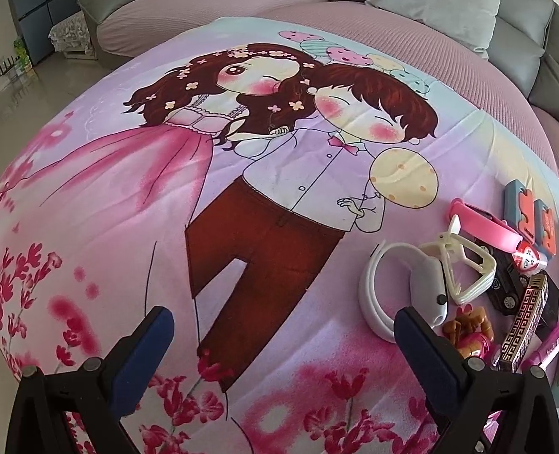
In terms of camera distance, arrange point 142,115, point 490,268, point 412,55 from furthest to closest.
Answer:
point 412,55 → point 142,115 → point 490,268

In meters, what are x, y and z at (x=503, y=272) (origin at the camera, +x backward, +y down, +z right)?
(-0.132, 0.031, 0.161)

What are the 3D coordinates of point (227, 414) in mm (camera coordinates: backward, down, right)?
(-104, 94, -27)

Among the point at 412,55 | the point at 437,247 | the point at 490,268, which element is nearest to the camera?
the point at 490,268

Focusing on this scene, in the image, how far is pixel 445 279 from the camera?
0.117 metres

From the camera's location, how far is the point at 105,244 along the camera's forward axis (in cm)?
14.1

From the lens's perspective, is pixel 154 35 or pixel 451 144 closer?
pixel 451 144

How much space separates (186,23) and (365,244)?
70.2 centimetres

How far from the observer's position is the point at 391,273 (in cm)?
14.8

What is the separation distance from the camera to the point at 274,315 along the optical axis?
0.435 ft

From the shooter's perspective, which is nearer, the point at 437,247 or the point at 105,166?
the point at 437,247

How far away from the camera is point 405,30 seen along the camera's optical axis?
1.380 ft

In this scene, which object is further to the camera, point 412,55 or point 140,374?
point 412,55

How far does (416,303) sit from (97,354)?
0.188 m

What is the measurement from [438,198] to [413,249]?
0.248ft

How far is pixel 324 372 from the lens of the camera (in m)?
0.119

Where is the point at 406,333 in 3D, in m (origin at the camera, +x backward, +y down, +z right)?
(-0.093, 0.045, 0.054)

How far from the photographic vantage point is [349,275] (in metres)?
0.147

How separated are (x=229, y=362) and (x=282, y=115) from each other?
19.2cm

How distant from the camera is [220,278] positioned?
0.140 m

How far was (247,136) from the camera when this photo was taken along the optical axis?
0.641 feet

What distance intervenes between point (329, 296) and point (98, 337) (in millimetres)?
138

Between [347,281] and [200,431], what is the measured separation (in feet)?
0.388
